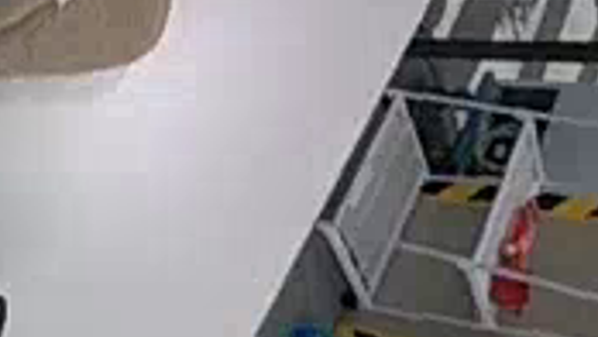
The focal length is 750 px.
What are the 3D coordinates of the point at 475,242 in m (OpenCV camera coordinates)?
(0.548, 0.228, 2.342)

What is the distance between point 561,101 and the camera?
2.750 m

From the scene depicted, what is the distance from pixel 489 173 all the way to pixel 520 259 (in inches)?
24.20

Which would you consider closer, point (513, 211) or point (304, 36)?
point (304, 36)

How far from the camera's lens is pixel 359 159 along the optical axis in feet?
7.480

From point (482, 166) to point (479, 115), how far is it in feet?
0.687

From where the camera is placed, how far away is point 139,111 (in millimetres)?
371

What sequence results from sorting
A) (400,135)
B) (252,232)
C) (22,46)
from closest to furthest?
1. (22,46)
2. (252,232)
3. (400,135)

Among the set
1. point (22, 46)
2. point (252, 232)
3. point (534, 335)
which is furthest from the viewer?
point (534, 335)

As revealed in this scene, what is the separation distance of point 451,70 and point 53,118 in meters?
2.570

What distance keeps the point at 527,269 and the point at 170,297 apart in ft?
6.569

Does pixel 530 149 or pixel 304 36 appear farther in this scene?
pixel 530 149

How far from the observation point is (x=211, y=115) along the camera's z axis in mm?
421

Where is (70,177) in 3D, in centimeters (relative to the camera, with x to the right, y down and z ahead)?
(-10.5, 0.4, 33.9)

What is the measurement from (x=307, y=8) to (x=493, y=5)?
9.470ft

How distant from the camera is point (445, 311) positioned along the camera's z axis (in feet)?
7.275

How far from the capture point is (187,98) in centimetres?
40.2

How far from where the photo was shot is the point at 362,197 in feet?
7.254

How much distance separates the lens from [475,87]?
2.982 meters

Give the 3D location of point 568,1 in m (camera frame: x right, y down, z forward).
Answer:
(1.555, -0.966, 4.303)

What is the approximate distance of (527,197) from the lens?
2.179 meters

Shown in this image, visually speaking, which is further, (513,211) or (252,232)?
(513,211)

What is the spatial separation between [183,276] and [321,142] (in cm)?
15.7
